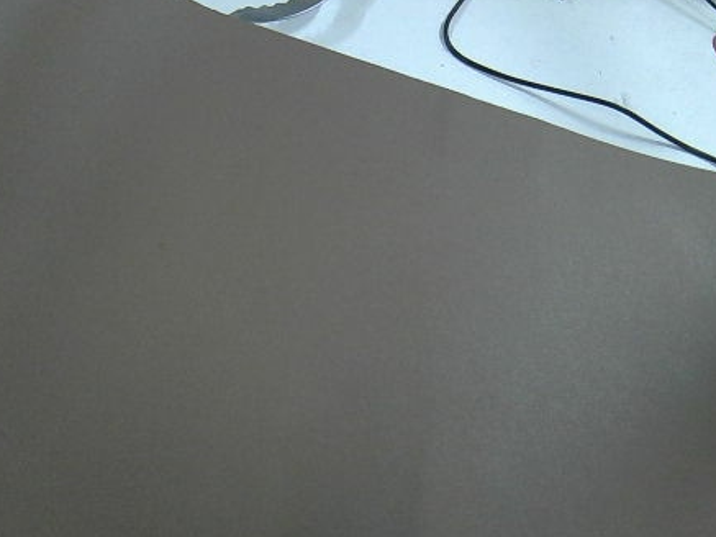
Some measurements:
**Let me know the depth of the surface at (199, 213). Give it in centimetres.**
25.5 cm

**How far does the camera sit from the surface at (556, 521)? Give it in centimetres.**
21.9 cm

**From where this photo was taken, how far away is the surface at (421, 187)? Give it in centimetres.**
28.4 cm

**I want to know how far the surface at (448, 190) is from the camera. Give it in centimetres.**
28.7 cm

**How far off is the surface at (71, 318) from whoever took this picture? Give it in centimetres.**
22.3 cm

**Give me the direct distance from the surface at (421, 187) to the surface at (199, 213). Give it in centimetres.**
8.3 cm

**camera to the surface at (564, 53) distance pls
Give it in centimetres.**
53.1 cm

